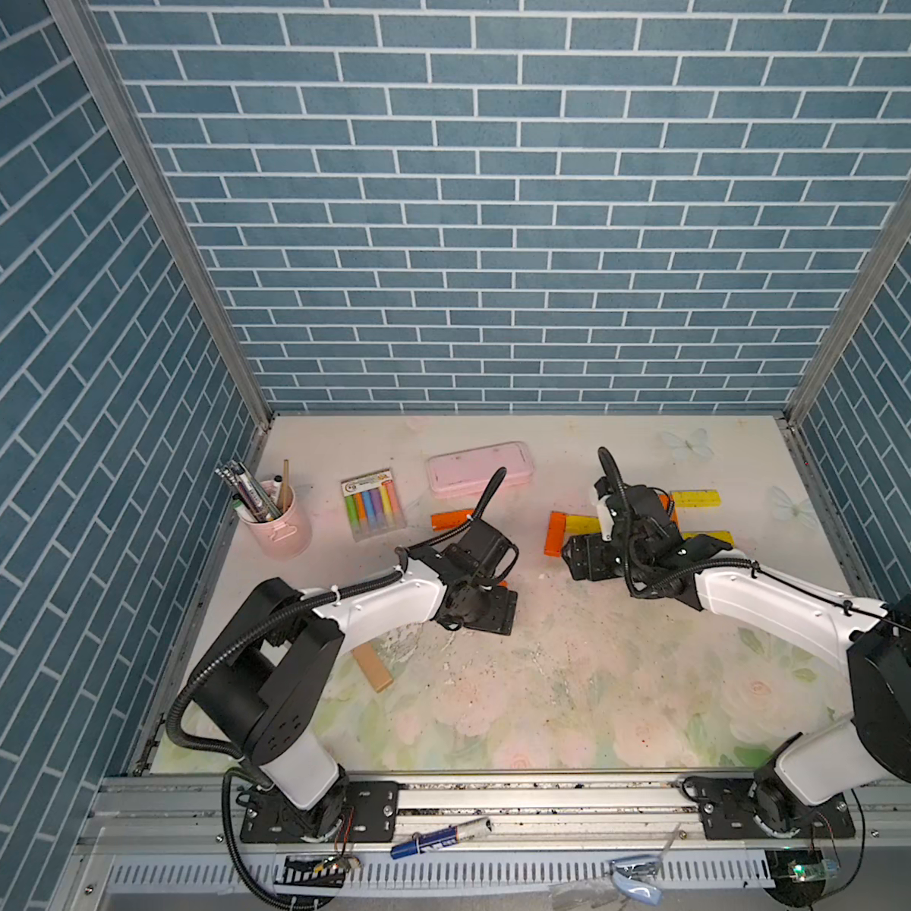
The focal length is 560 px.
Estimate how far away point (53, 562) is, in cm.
69.0
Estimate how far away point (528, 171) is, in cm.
87.4
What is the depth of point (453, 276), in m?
1.01
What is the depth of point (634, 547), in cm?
68.1
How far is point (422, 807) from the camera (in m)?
0.77
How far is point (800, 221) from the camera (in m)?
0.94
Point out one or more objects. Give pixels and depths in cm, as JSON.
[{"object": "green lit circuit board", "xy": [800, 874], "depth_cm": 71.4}, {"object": "pens in cup", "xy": [250, 498], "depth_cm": 93.2}, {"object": "clear plastic bag", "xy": [635, 875], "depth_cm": 69.7}, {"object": "blue screwdriver on rail", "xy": [433, 840], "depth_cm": 71.7}, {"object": "aluminium front rail", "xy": [163, 831], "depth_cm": 74.0}, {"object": "pink pen cup", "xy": [287, 537], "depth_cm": 94.2}]
